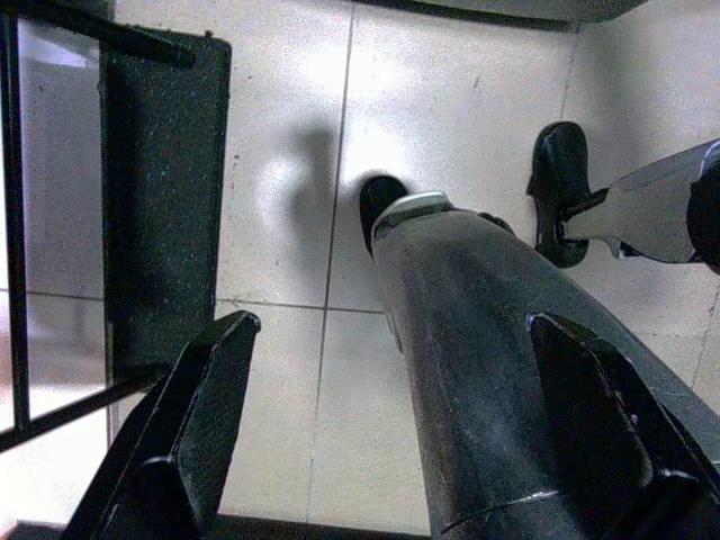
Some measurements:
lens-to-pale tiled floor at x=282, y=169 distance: 58 cm.
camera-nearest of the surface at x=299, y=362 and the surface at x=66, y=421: The surface at x=66, y=421.
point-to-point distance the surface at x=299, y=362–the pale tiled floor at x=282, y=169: 26 cm.
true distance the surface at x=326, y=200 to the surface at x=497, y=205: 22 cm.
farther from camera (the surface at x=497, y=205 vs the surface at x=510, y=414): The surface at x=497, y=205.
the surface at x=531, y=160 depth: 58 cm.
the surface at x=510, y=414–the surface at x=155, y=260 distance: 56 cm.
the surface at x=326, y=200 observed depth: 59 cm.
